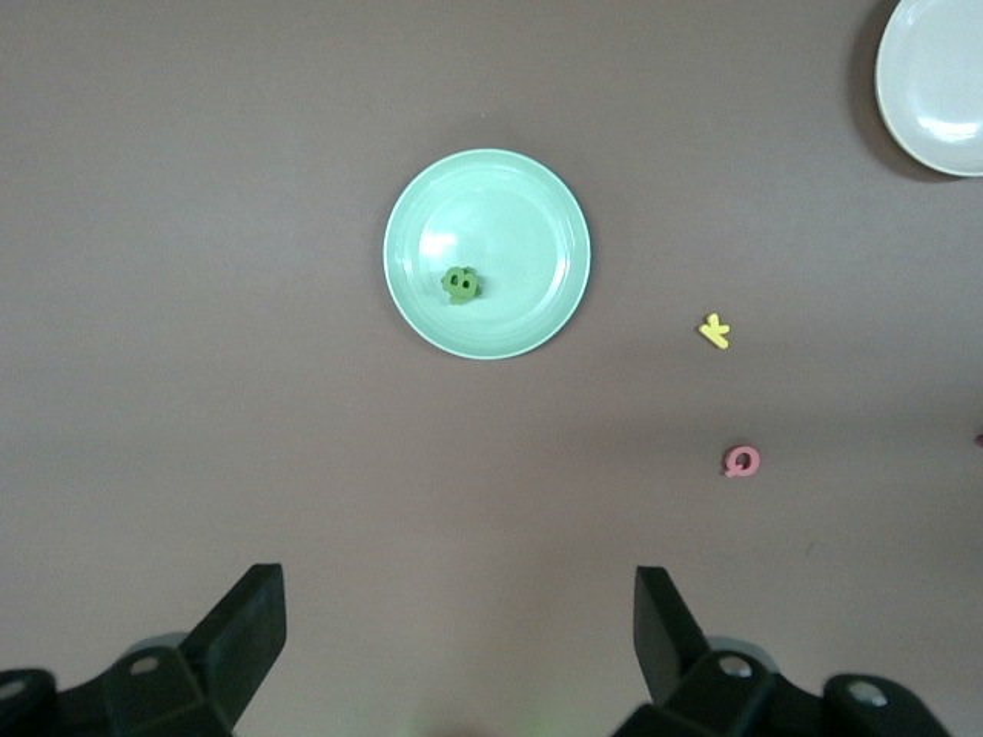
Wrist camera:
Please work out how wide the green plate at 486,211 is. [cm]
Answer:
19.7cm
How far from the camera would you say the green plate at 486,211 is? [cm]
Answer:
58.6cm
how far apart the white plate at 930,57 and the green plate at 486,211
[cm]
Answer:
43.9cm
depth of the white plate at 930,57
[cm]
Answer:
55.4cm
